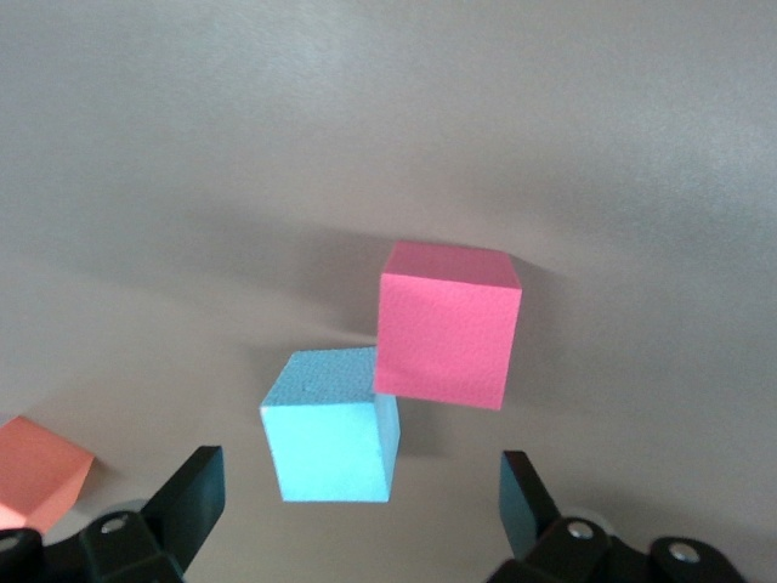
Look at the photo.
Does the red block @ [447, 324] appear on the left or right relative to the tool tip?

Right.

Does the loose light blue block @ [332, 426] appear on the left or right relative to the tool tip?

Left.

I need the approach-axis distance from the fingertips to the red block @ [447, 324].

4.7 cm.

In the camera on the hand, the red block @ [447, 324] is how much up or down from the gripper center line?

4.6 cm up.

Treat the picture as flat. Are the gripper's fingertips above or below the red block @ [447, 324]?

Below.

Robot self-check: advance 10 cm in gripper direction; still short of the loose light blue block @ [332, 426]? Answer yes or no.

No.

